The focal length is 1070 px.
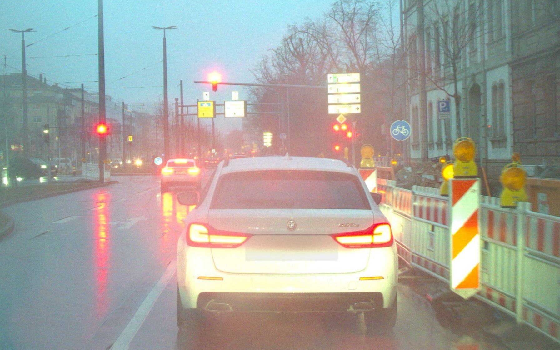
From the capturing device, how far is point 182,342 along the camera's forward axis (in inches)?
302

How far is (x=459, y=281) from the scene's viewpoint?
9.86m

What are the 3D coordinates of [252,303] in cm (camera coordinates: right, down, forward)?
(-20, 92, 773)

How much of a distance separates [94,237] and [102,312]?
0.53m

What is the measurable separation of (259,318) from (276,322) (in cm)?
13

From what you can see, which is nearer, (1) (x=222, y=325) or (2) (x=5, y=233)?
(1) (x=222, y=325)

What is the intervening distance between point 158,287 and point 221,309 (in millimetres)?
482

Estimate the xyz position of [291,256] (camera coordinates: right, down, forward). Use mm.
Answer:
(85, 585, 7753)

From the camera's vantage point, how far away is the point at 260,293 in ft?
25.3

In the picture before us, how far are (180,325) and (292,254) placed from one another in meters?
0.95

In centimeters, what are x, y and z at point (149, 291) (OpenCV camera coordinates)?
(-94, 83, 771)

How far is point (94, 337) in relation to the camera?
7.52m

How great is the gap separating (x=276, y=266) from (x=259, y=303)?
0.95 ft

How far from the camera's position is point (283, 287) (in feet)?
25.4

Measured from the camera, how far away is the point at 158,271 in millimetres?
7770

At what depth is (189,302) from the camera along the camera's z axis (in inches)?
306

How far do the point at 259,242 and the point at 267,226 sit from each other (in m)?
0.13

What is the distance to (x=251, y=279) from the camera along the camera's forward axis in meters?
7.77

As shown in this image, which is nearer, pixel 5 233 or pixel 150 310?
pixel 150 310

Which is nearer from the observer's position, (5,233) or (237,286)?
(237,286)

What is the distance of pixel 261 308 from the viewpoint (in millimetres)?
7710
